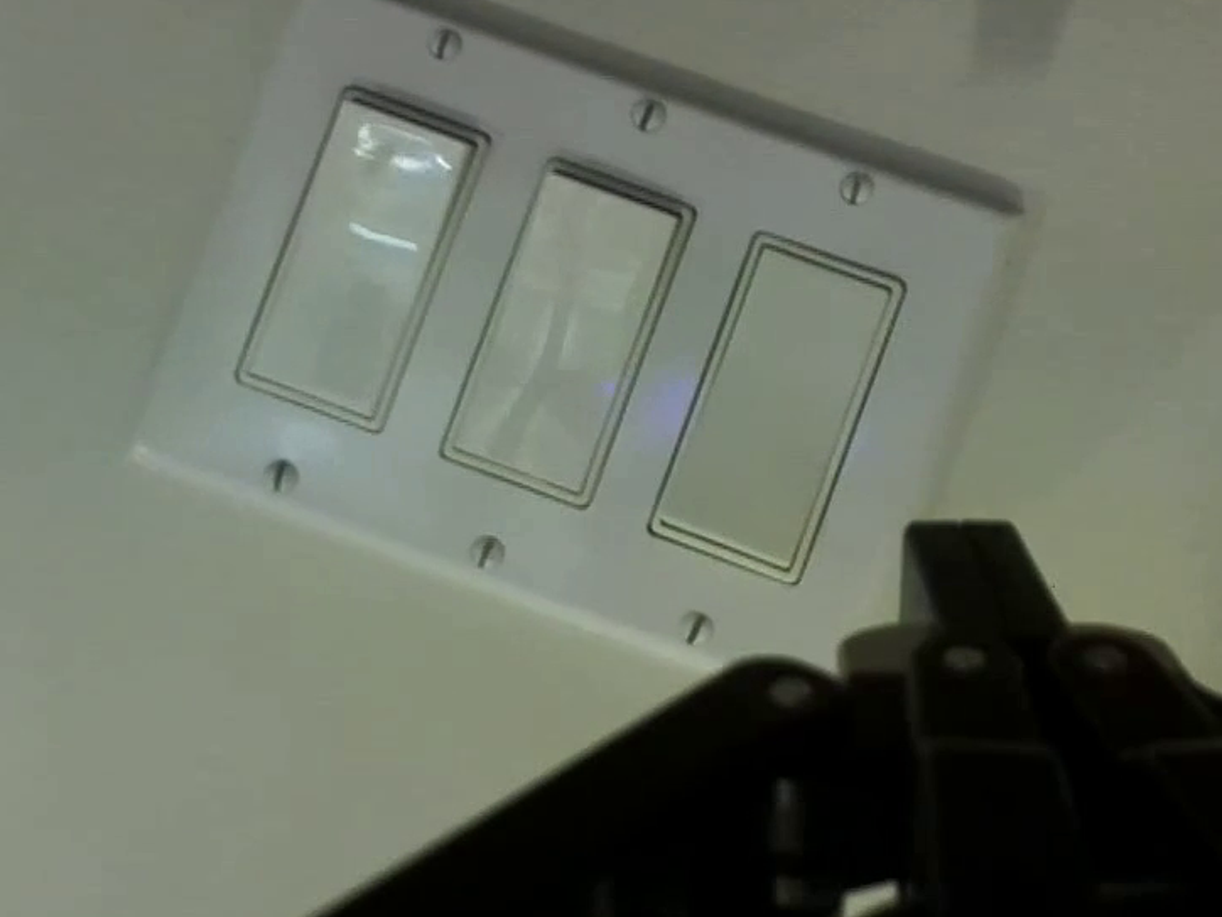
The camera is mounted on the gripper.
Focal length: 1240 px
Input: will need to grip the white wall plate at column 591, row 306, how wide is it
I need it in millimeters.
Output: Something like 116 mm.
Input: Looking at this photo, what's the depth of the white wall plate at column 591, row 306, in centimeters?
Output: The depth is 26.5 cm.
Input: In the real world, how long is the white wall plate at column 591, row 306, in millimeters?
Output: About 164 mm, I think.
